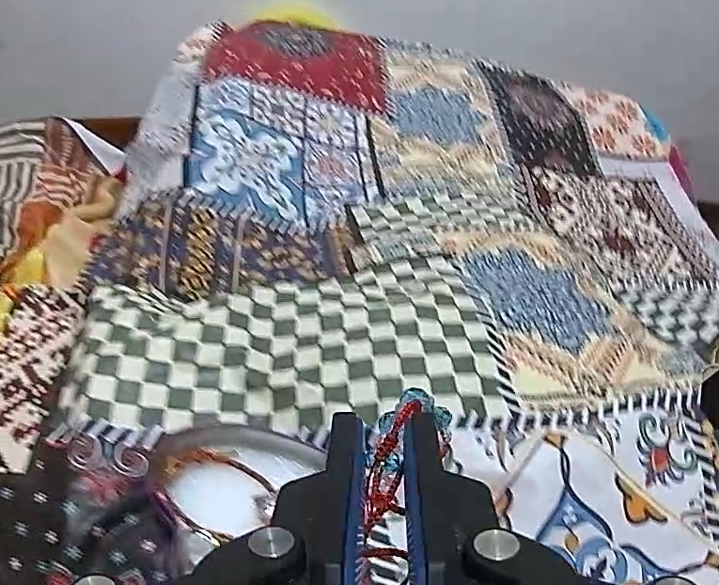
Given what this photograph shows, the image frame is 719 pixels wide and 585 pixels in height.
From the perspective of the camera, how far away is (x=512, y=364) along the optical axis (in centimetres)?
33.7

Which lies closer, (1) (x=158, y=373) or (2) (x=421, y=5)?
(1) (x=158, y=373)

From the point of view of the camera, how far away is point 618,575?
0.252 metres

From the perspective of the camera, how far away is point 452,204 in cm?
57.6

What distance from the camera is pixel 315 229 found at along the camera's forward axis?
0.563m

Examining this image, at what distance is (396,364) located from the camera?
323 mm

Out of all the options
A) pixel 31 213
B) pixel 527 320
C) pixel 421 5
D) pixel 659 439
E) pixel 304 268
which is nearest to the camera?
pixel 659 439

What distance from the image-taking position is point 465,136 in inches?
27.18

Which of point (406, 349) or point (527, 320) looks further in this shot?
point (527, 320)

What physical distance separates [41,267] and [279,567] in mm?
537

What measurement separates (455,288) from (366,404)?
123 mm

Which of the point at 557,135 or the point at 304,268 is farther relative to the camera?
the point at 557,135

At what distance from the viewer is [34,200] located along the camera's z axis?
31.56 inches

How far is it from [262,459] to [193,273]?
0.234 metres

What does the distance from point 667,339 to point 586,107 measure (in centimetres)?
49.2

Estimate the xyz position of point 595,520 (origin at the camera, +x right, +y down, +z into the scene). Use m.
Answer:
(0.122, 0.120, 0.267)

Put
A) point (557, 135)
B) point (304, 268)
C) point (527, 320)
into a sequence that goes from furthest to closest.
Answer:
point (557, 135) > point (304, 268) > point (527, 320)

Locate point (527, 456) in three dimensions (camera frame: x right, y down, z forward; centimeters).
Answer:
(8.6, 8.4, 27.9)

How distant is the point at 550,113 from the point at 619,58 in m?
0.946

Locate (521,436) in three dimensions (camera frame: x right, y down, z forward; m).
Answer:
(0.085, 0.076, 0.290)

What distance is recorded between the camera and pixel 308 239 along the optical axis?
0.550 meters

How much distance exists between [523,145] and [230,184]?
1.251ft

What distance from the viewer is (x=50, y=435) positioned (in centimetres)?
27.5
